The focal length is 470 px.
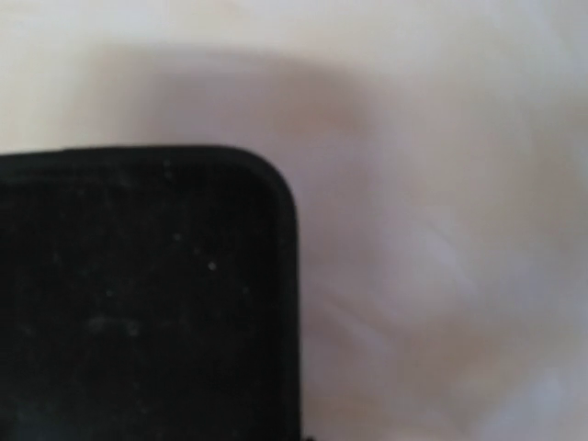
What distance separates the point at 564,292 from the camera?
103 mm

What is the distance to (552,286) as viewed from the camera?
0.10m

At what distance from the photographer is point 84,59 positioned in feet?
0.44

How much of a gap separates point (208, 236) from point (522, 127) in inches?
3.39

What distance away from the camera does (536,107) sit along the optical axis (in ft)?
0.34

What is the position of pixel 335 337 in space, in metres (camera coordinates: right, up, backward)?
(0.012, -0.029, -0.116)

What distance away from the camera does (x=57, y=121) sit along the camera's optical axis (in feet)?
0.44

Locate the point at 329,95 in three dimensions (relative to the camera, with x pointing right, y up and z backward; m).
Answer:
(0.010, 0.032, -0.117)

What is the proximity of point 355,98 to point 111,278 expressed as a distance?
8.3 centimetres

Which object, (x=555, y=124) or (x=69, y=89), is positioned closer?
(x=555, y=124)

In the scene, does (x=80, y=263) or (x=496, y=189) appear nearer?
(x=496, y=189)

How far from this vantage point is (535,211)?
4.14 inches

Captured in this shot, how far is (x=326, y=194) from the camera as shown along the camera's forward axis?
0.12m

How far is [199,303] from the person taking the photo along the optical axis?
0.13 m

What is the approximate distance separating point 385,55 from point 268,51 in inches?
1.21

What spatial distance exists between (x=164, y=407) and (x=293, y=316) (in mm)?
48

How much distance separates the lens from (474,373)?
10.8 centimetres

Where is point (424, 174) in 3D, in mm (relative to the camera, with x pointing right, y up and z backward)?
(33, 11, -111)

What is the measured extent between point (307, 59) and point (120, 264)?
76mm

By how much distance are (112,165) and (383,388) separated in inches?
3.84

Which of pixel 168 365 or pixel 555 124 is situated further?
pixel 168 365
